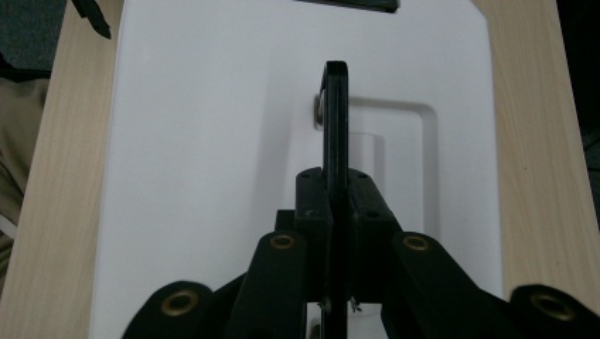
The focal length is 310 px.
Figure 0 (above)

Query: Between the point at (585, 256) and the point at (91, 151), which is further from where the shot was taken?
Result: Probably the point at (585, 256).
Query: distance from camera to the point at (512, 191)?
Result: Looks like 35.0 centimetres.
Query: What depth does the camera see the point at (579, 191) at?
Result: I'd estimate 36.7 centimetres.
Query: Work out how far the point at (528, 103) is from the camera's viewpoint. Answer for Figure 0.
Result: 38.1 centimetres from the camera.
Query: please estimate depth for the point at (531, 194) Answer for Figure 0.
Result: I'd estimate 35.4 centimetres.
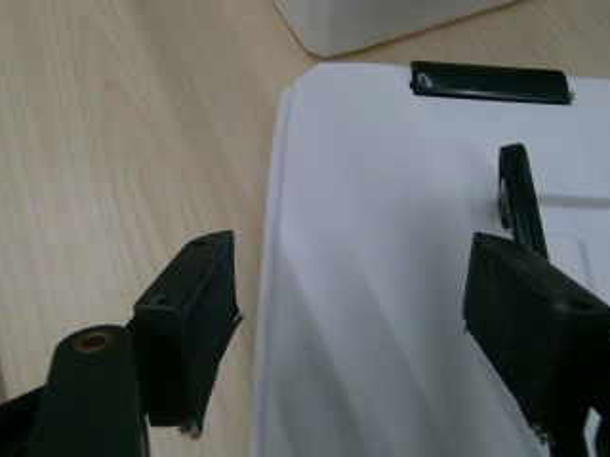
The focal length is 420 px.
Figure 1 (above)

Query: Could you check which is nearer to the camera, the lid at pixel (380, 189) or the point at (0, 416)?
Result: Closer: the point at (0, 416)
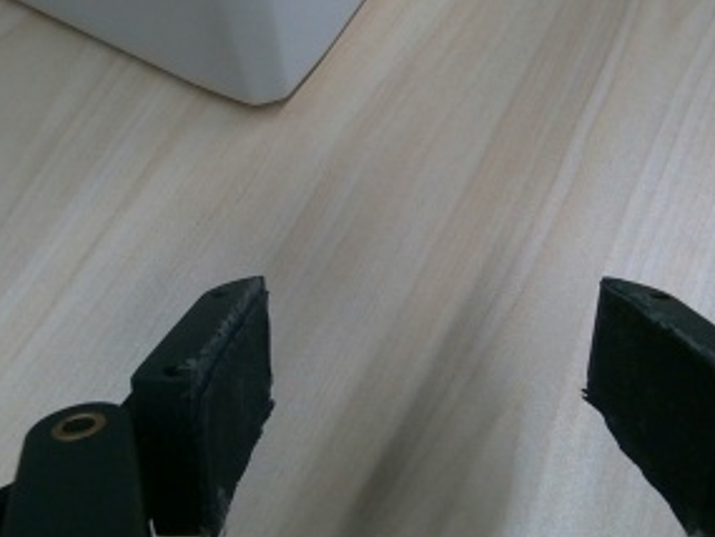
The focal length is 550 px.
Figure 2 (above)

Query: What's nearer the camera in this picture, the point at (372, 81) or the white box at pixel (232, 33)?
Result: The white box at pixel (232, 33) is closest.
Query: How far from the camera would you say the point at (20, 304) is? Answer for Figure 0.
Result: Looks like 25.6 centimetres.
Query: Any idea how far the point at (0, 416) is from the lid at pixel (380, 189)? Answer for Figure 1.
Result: About 12.7 centimetres, straight-line.
